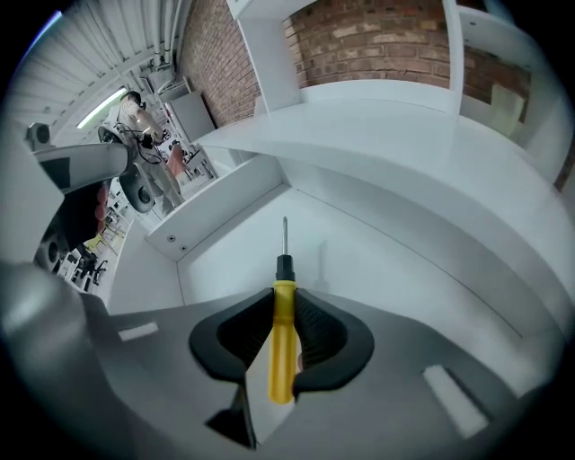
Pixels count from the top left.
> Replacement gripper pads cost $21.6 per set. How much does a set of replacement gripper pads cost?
A set of replacement gripper pads costs $21.6.
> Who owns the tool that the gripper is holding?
The photo can't tell us who owns it.
> What is the Euclidean distance between the open drawer seen at (378, 269) and the spot at (177, 146)?
About 356.5 cm apart.
> Depth of the screwdriver seen at (282, 334) from the viewer?
The depth is 9.0 cm.
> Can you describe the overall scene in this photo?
A dark gripper holds a screwdriver with a yellow and black handle above a white, open compartment. White shelving stands in front of a brick wall on the right. On the left, a cluttered workspace with robotic-looking equipment can be seen under a bright strip light.
> i need the depth for the spot at (375, 137)
I'd say 6.9 cm.
> Checking: how far is the open drawer seen at (378, 269) from my camera right now?
The open drawer seen at (378, 269) sits about 14.4 cm away.
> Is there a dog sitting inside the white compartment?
No, there is no dog in the white compartment.
